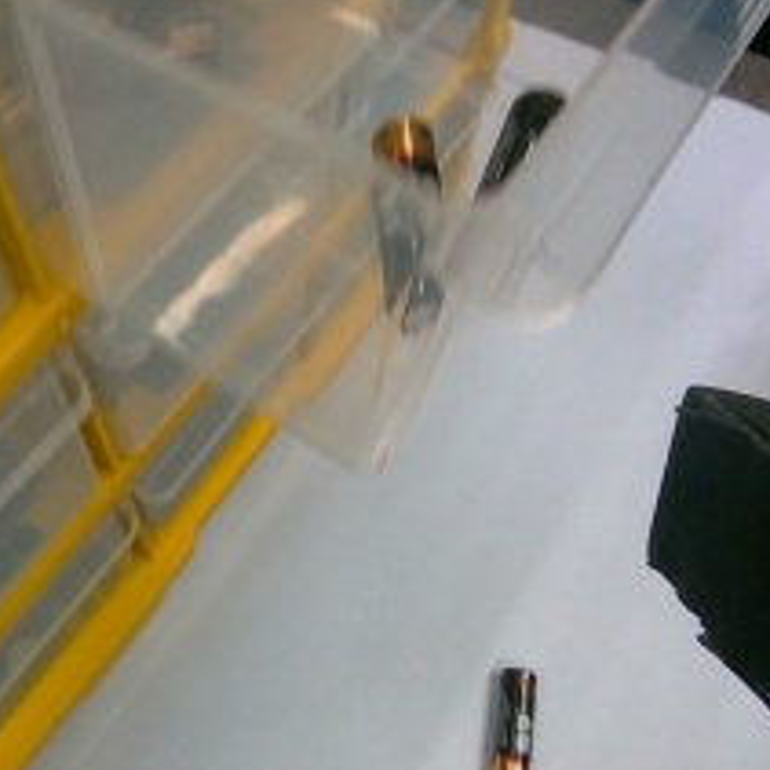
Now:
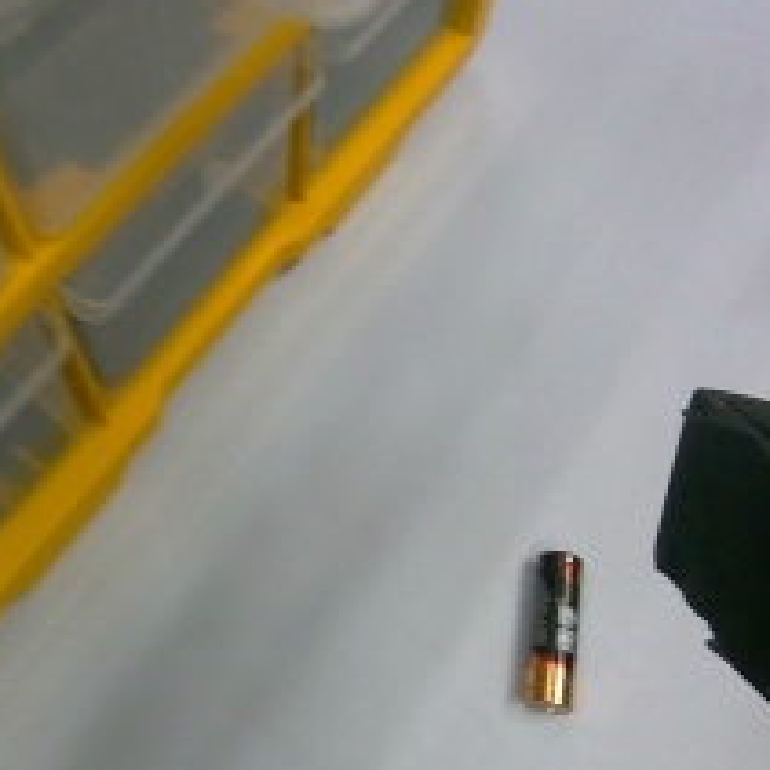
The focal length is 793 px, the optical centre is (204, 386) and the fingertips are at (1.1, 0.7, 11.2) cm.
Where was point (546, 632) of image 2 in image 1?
[507, 736]
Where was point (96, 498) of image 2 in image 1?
[140, 617]
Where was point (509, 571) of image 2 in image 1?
[479, 681]
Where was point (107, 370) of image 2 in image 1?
[152, 513]
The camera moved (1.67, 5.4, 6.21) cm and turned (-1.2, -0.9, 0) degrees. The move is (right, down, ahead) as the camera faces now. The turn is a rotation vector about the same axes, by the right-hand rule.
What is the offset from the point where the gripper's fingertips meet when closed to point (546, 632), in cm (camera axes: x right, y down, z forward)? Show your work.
Match in image 1: (507, 736)
Lens distortion: small
Corrected for the turn = (507, 736) rotated by (1.2, 0.9, 0) degrees = (519, 718)
Disparity in y = 718 - 632 = 86 px
Pixels from centre = 718 - 386 = 332 px
Depth = (focal length * move down - pixels from centre * move ahead) / disparity = (793 * 5.4 - 332 * 6.21) / 86 = (4282.2 - 2061.72) / 86 = 2220.48 / 86 = 25.8 cm
Right of the camera = (x - centre x) * depth / focal length = (546 - 204) * 25.8 / 793 = 11.1 cm
Down from the camera = (y - centre y) * depth / focal length = (632 - 386) * 25.8 / 793 = 8.0 cm
Offset = (right, down, depth) - fingertips = (11.1, 8.0, 25.8) - (1.1, 0.7, 11.2) = (10.0, 7.3, 14.6) cm
Between the fingers? no
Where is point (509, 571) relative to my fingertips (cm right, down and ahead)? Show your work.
Match in image 1: (479, 681)
Lens distortion: small
Corrected for the turn = (479, 681) rotated by (1.2, 0.9, 0) degrees = (491, 664)
Disparity in y = 664 - 571 = 93 px
Pixels from centre = 664 - 386 = 278 px
Depth = (focal length * move down - pixels from centre * move ahead) / disparity = (793 * 5.4 - 278 * 6.21) / 93 = (4282.2 - 1726.38) / 93 = 2555.82 / 93 = 27.5 cm
Right of the camera = (x - centre x) * depth / focal length = (509 - 204) * 27.5 / 793 = 10.6 cm
Down from the camera = (y - centre y) * depth / focal length = (571 - 386) * 27.5 / 793 = 6.4 cm
Offset = (right, down, depth) - fingertips = (10.6, 6.4, 27.5) - (1.1, 0.7, 11.2) = (9.5, 5.7, 16.3) cm
Between the fingers? no
